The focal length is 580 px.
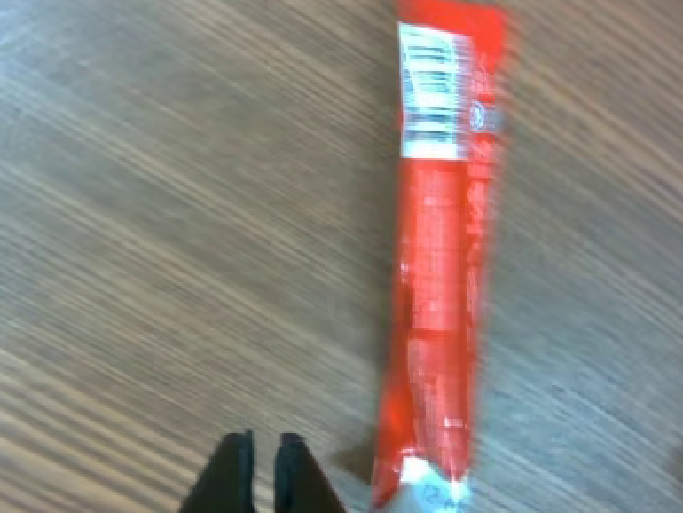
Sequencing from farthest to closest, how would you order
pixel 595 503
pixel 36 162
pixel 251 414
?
pixel 595 503
pixel 251 414
pixel 36 162

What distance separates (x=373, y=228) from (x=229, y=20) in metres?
0.068

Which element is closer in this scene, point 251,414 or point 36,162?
point 36,162

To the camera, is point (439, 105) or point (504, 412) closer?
point (439, 105)

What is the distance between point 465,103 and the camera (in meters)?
0.158

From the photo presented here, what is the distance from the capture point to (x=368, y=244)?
6.45 inches

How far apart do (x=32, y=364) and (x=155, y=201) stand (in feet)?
0.190

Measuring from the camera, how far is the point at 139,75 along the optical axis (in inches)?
5.75

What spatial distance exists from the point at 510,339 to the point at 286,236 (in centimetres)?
7.2

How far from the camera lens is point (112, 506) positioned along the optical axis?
161mm

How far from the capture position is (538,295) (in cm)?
17.5

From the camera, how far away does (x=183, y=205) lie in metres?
0.153

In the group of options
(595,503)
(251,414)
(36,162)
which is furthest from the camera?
(595,503)

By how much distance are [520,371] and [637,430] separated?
42 millimetres

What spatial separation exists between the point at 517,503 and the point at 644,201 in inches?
3.81

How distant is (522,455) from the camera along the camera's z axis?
0.595 feet

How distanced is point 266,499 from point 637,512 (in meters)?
0.115

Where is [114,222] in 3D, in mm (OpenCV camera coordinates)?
(-62, -9, 150)

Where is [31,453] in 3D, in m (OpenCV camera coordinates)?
(-0.089, 0.057, 0.155)

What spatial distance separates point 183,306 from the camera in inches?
6.18

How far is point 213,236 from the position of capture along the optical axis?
156 millimetres

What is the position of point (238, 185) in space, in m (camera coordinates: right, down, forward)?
(-0.028, -0.019, 0.155)
